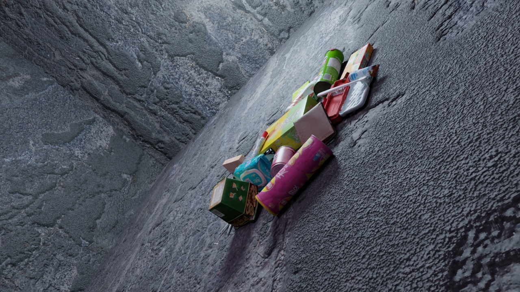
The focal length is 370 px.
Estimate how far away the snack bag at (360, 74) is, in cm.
103.1
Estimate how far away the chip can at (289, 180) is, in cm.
91.6
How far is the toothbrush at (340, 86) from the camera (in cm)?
105.7
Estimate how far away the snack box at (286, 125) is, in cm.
118.5
